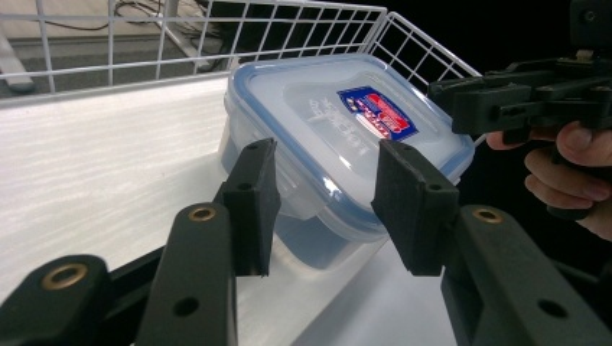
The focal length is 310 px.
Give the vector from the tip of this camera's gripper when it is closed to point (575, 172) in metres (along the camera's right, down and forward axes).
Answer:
(0.170, -0.003, 0.096)

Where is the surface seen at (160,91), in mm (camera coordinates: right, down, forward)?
(-219, -123, 469)

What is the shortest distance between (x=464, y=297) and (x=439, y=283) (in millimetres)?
429

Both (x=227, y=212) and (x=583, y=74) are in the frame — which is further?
(x=583, y=74)

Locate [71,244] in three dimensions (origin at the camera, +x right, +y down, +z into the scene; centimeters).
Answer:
(-21.8, 6.6, 28.8)

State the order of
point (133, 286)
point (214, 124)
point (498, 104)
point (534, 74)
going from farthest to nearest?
point (214, 124) → point (534, 74) → point (498, 104) → point (133, 286)

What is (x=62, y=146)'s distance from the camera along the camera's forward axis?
34.8 centimetres

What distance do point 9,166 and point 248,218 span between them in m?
0.360

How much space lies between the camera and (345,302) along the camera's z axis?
0.368 m

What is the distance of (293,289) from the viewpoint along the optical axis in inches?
13.19

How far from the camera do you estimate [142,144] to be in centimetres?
39.4

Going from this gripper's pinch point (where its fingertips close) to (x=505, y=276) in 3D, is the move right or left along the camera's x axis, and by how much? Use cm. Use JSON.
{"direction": "right", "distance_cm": 2.5}

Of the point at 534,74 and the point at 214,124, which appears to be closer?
the point at 534,74

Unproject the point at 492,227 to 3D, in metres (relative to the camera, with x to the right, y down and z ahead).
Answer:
(0.041, 0.012, 0.068)

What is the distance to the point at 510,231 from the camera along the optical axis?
67 mm

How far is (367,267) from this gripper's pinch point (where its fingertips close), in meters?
0.335

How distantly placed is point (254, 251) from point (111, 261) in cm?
26.8

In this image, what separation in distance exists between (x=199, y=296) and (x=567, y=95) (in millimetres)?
201

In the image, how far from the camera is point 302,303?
1.083 ft

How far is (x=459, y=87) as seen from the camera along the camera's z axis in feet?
0.649

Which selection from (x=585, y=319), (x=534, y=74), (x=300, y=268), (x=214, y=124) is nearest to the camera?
(x=585, y=319)

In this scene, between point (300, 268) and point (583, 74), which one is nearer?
point (583, 74)

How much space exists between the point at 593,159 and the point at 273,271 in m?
0.280

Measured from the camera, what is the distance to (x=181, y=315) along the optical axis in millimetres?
54

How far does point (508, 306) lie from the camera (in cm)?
4.9

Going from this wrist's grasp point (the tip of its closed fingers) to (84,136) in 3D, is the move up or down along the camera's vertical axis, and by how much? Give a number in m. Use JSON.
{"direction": "up", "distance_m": 0.046}

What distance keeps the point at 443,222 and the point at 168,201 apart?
33.8cm
